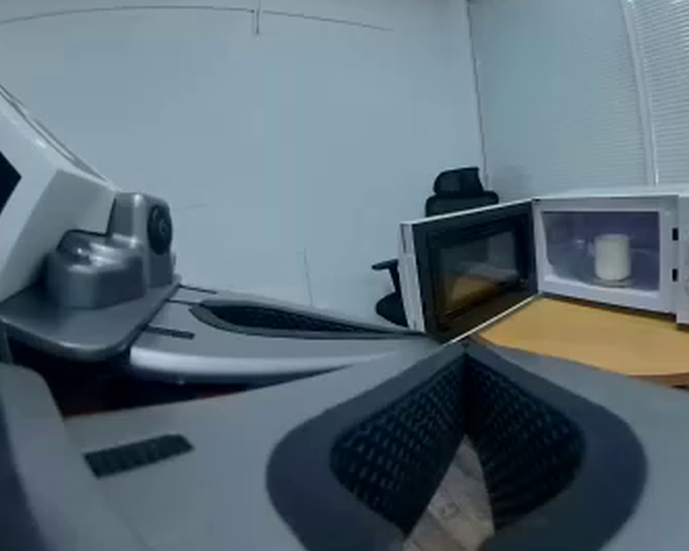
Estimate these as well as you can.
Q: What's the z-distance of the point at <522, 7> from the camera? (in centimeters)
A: 117.0 centimeters.
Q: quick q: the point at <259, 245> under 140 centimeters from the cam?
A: No.
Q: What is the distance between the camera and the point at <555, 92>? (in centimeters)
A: 117.8 centimeters.
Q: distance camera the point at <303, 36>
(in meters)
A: 1.632 meters.
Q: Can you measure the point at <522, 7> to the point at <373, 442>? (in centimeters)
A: 213.2 centimeters.
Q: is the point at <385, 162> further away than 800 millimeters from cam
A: Yes.
